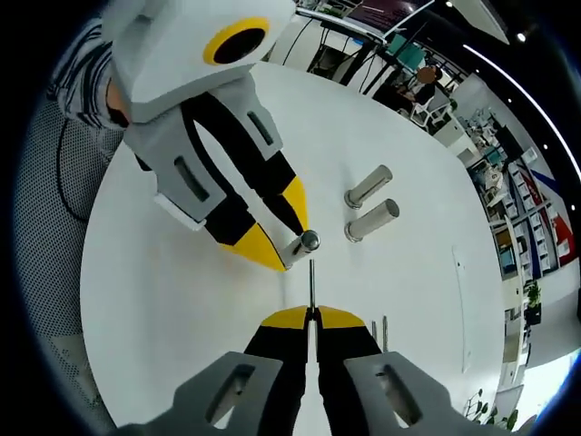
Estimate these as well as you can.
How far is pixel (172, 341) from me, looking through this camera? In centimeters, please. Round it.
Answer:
about 10 cm
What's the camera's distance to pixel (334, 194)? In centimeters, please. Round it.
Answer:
about 23 cm
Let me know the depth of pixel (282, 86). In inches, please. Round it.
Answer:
about 12 in
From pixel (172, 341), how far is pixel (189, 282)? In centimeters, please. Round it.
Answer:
about 5 cm
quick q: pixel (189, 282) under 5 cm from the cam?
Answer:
no
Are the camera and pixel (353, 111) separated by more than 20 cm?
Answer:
yes
